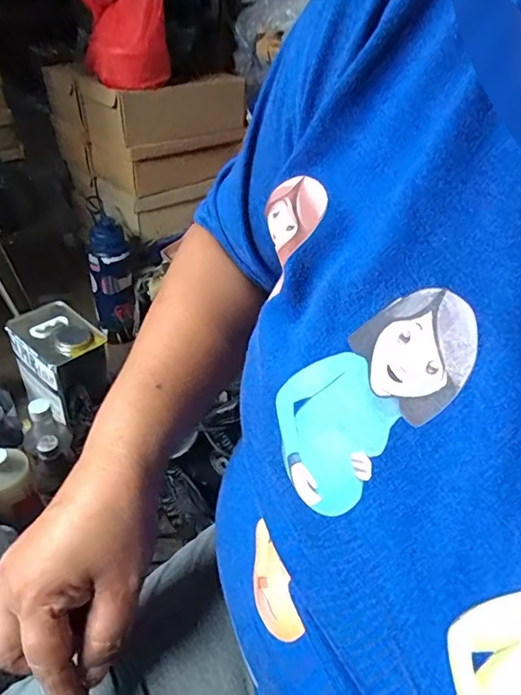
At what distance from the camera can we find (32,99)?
198.9 centimetres

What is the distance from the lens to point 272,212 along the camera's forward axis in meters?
0.227

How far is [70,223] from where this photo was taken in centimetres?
148.8

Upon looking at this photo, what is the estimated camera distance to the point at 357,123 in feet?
0.658

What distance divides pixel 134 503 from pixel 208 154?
102.7cm

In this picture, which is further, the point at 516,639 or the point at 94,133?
the point at 94,133

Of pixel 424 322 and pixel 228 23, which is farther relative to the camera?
pixel 228 23

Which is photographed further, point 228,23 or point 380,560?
point 228,23

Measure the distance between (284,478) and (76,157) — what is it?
1.267 m

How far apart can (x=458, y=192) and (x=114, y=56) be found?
3.054 feet

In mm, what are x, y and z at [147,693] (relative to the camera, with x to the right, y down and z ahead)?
(-65, 198, 282)

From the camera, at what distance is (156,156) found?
1.050m

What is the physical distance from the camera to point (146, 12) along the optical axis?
891 millimetres

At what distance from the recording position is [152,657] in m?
0.294

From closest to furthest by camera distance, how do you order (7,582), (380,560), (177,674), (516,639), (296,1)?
1. (516,639)
2. (380,560)
3. (7,582)
4. (177,674)
5. (296,1)

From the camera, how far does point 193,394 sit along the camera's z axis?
31.2 centimetres

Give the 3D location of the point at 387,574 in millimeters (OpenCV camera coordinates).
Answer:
(42, 74, 161)

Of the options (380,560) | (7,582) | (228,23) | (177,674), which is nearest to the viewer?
(380,560)

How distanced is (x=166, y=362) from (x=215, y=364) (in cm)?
3.5

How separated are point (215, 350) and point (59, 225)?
1352 mm

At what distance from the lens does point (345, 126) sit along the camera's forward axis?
20.4 centimetres

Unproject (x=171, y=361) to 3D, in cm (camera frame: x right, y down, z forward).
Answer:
(-5.5, 0.9, 30.7)

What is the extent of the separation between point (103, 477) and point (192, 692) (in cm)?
13.8
